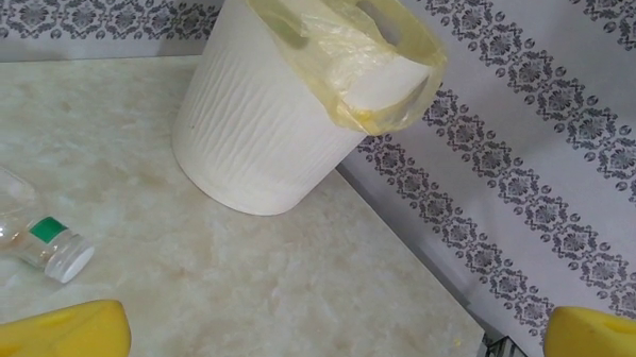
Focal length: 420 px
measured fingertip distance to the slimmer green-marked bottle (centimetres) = 36
